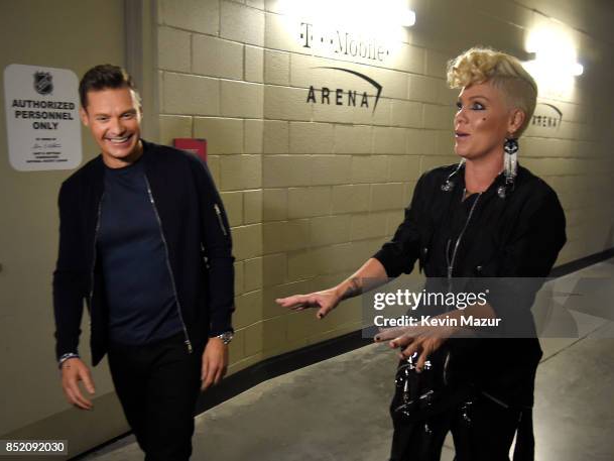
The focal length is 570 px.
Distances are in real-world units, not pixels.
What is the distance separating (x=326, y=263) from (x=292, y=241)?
14.9 inches

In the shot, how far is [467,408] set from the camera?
5.52 feet

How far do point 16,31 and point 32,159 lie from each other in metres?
0.47

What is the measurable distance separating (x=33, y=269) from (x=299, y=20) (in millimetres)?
2008

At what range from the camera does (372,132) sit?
13.0ft

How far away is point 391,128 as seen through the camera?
4.13 m

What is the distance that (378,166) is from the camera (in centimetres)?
408

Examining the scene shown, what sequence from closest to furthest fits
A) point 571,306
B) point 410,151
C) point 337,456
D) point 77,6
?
point 77,6
point 337,456
point 410,151
point 571,306

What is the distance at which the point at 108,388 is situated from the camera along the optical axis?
269 centimetres

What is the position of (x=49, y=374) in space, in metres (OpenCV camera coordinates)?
(-1.09, 0.61, 2.44)

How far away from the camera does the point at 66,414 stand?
8.29 ft

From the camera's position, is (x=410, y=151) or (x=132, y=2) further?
(x=410, y=151)

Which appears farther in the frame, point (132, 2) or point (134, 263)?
point (132, 2)

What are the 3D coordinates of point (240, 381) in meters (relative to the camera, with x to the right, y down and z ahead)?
(-0.39, 0.88, 3.34)

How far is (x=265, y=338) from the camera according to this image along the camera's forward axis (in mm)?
3486

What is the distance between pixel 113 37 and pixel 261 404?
80.7 inches

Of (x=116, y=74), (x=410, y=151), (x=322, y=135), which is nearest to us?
(x=116, y=74)

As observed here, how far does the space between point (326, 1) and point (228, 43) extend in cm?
83

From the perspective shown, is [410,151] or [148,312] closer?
[148,312]

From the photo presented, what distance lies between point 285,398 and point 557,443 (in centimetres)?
145

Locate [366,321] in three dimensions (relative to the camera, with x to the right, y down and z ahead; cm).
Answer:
(44, 68, 428)

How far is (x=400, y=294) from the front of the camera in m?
4.13

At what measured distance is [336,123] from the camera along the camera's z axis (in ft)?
12.1
